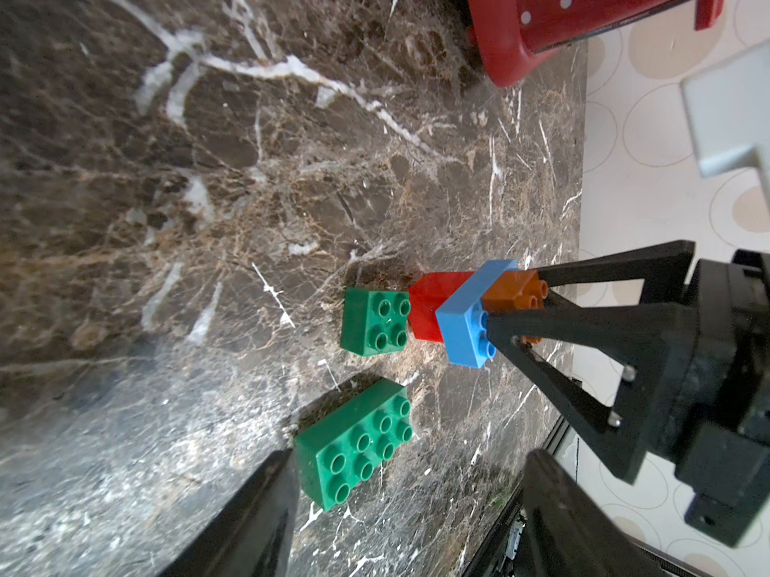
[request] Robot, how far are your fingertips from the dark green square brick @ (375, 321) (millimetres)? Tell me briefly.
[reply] About 86 mm straight-line.
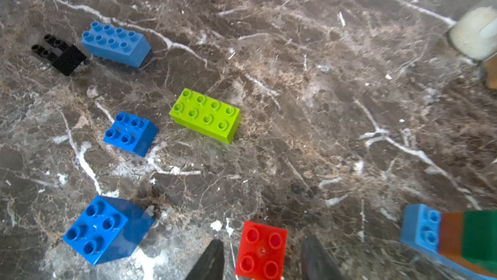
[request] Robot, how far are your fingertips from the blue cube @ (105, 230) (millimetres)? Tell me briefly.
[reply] About 114 mm straight-line.
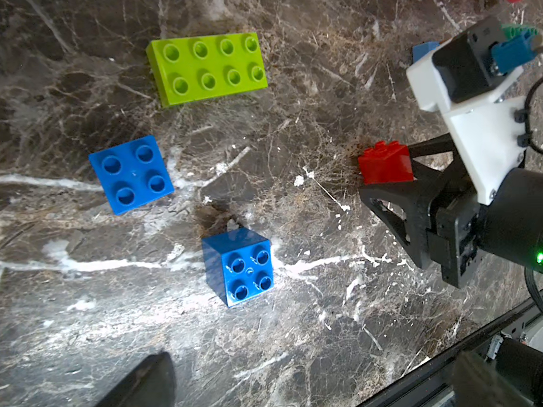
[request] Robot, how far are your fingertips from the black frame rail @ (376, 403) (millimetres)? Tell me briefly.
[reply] About 303 mm straight-line.
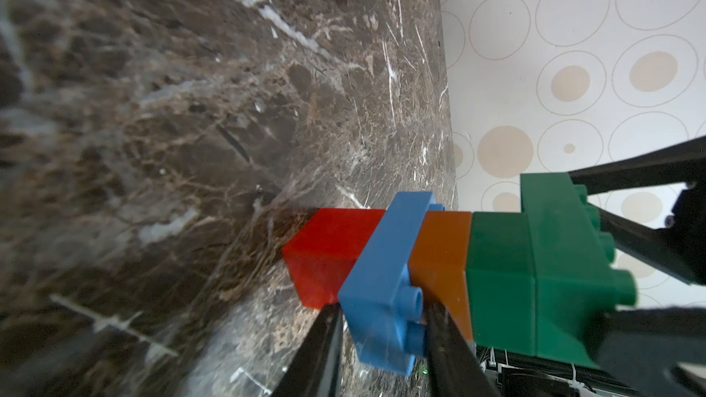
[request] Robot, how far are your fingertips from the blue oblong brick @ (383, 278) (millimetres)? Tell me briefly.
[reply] About 17 mm straight-line.
